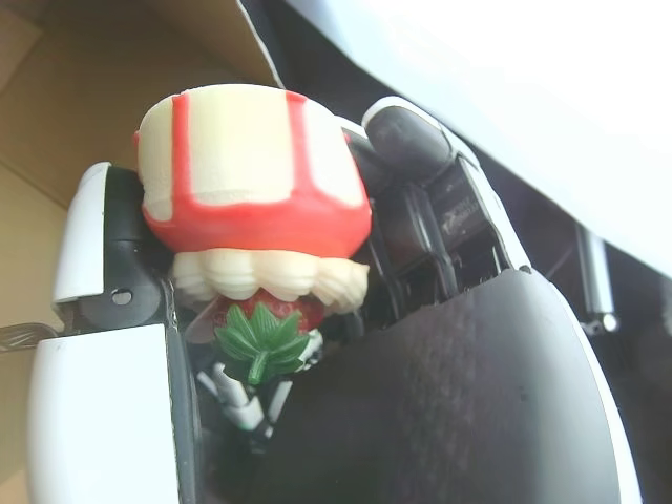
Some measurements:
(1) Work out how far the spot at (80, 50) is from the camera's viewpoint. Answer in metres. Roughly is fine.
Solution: 0.23
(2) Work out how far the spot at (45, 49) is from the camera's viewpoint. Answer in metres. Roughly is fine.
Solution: 0.22
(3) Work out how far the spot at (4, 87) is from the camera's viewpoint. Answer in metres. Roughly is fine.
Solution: 0.22
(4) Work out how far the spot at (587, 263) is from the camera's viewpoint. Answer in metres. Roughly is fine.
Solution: 0.40
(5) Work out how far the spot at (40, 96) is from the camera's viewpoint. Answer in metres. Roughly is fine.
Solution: 0.22
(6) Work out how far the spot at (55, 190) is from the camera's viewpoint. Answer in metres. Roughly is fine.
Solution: 0.22
